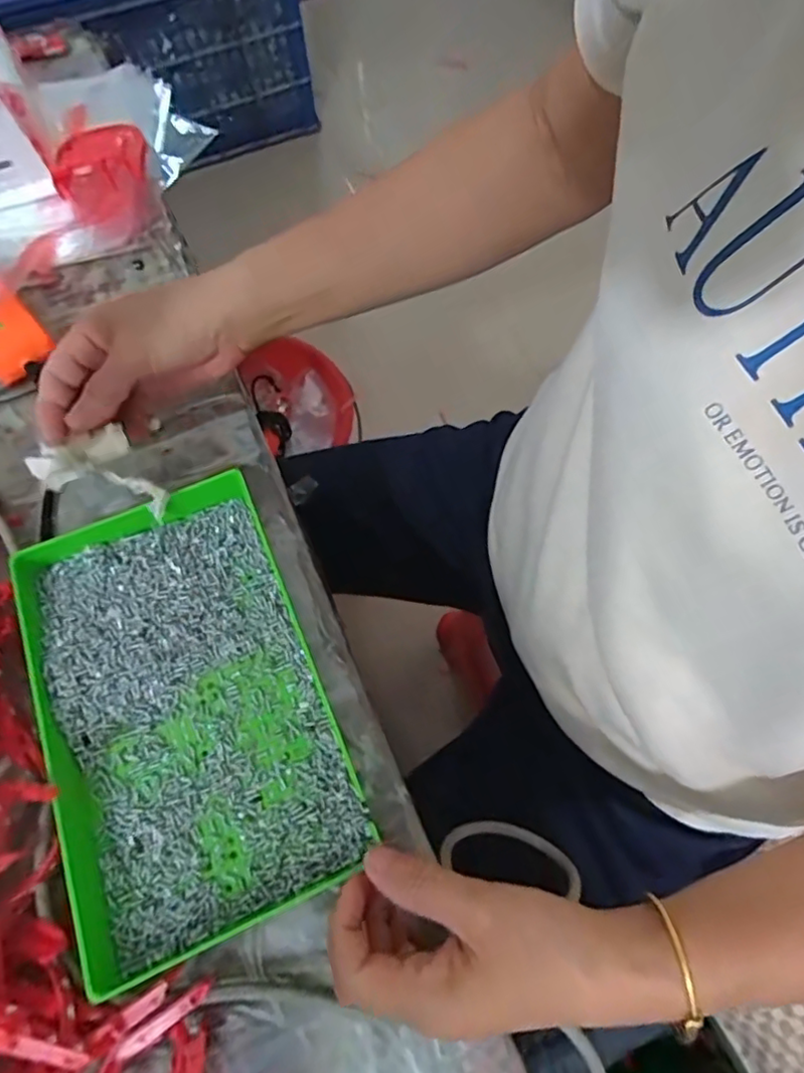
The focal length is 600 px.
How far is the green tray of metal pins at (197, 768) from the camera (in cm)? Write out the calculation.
Opposite edges: (78, 528), (235, 936)
Actual size ≈ 25.1 cm
Size in the image = sqrt((235 - 78)^2 + (936 - 528)^2) = 437 px
Depth = focal length * actual size / size in the image = 600 * 25.1 / 437 = 34.5 cm
